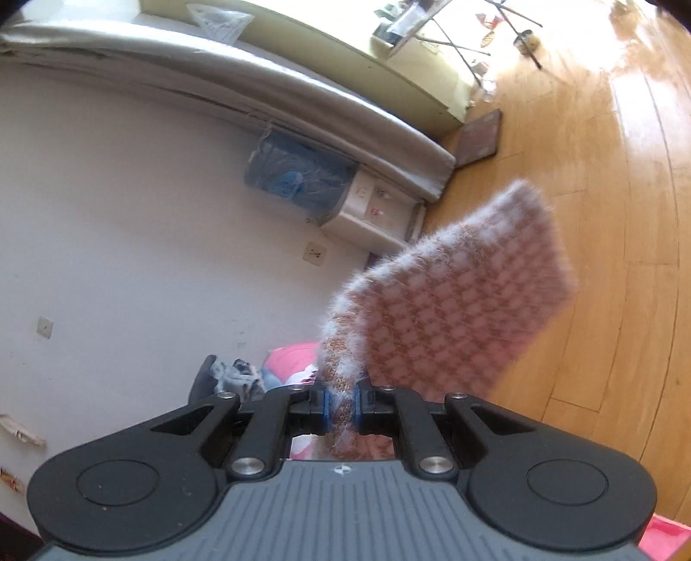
### Give the depth of the spot at pixel (212,280) relative to the camera. Answer in a sentence.
The spot at pixel (212,280) appears at a camera distance of 1.25 m.

### how about the spot at pixel (271,256), is it farther than 2 m from the camera
Nope.

### What is the depth value of the spot at pixel (421,143)? Answer in a sentence.
The spot at pixel (421,143) lies at roughly 1.09 m from the camera.

### Checking: how far is the spot at pixel (238,259) from my camera right now? Answer in a sentence.
The camera depth at the spot at pixel (238,259) is 1.29 m.

